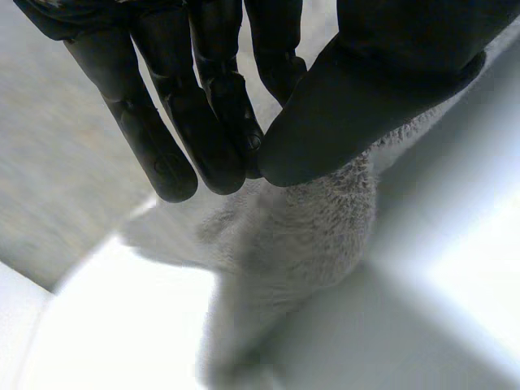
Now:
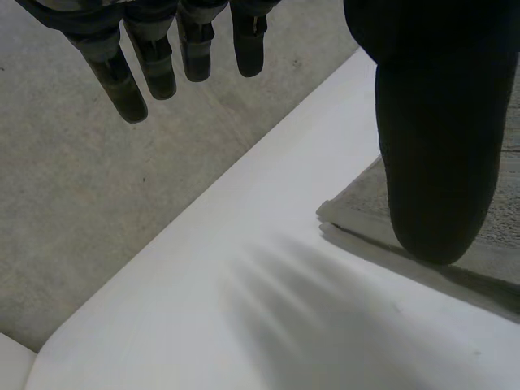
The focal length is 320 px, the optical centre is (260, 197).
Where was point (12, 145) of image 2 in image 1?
[19, 83]
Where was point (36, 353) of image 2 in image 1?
[51, 292]
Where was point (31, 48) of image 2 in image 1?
out of view
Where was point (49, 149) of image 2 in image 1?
[56, 90]
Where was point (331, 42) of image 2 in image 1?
out of view
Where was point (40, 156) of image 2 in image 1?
[47, 96]
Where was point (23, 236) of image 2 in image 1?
[34, 178]
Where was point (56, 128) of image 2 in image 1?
[63, 67]
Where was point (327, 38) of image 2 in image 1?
out of view
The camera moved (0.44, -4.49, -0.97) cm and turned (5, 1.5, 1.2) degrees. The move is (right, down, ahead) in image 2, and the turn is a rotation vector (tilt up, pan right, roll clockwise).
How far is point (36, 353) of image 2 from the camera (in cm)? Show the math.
Match in image 1: (51, 292)
Lens distortion: small
Corrected for the turn = (51, 292) rotated by (-5, -1.5, -1.2) degrees = (34, 330)
Shift in y = 330 − 353 = -23 px
Pixels from centre = 330 − 197 = 133 px
Depth = (focal length × move down − pixels from centre × move ahead) / shift = (320 × (-4.49) − 133 × (-0.97)) / (-23) = (-1436.8 − (-129.01)) / (-23) = -1307.79 / (-23) = 56.9 cm
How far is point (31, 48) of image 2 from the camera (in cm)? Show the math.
Match in image 1: out of view, so can't triangulate
Depth ≈ 51.2 cm
